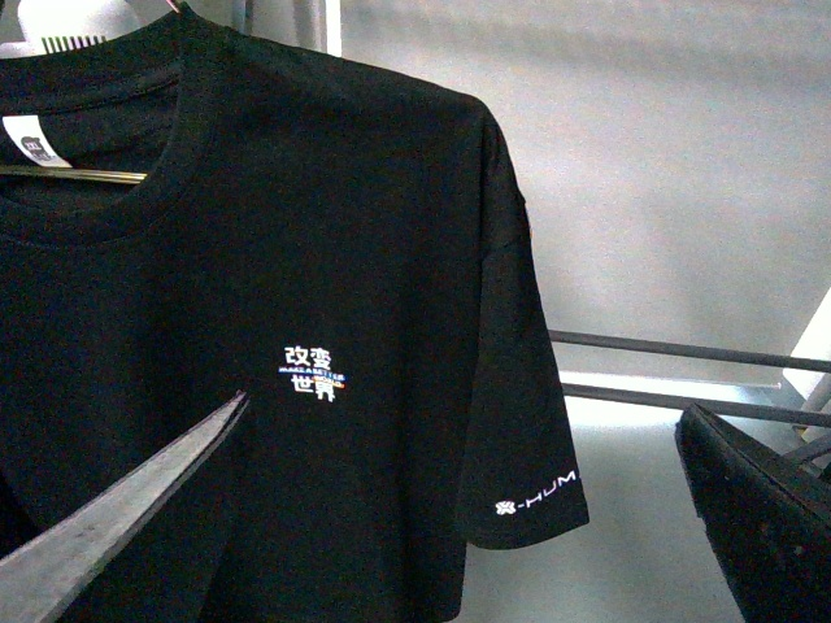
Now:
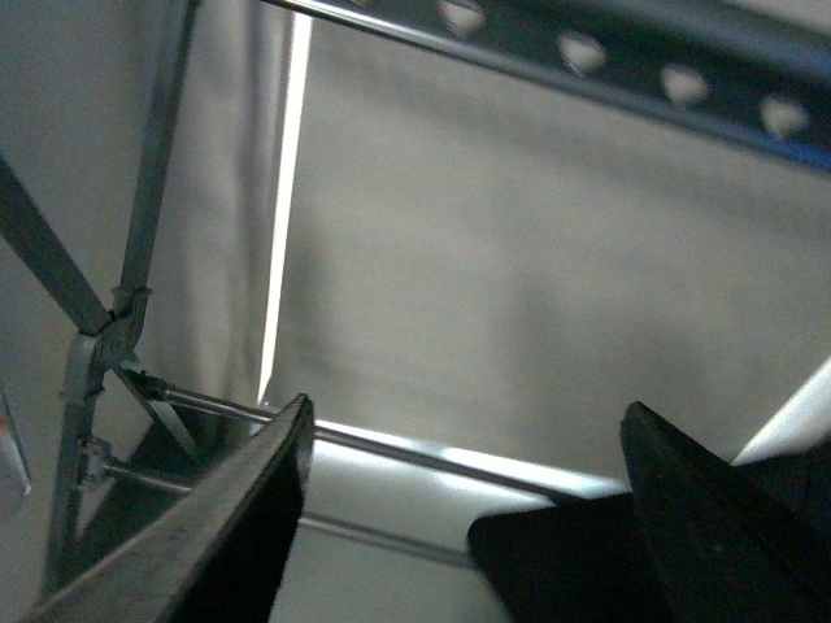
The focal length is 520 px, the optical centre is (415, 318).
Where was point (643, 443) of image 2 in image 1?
on the gripper
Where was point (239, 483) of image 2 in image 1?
on the gripper
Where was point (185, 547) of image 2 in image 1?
on the gripper
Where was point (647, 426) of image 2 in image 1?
on the gripper
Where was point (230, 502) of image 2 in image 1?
on the gripper
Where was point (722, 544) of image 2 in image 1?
on the gripper
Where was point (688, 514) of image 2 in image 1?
on the gripper
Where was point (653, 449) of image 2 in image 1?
on the gripper
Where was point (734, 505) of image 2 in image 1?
on the gripper
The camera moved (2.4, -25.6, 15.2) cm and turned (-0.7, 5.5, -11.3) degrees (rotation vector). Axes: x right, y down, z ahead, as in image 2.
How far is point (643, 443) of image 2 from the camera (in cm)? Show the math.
In image 1: it moves with the camera, so can't triangulate
Estimated depth ≈ 9.2 cm
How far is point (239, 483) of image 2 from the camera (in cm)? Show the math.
In image 1: it moves with the camera, so can't triangulate
Estimated depth ≈ 7.3 cm
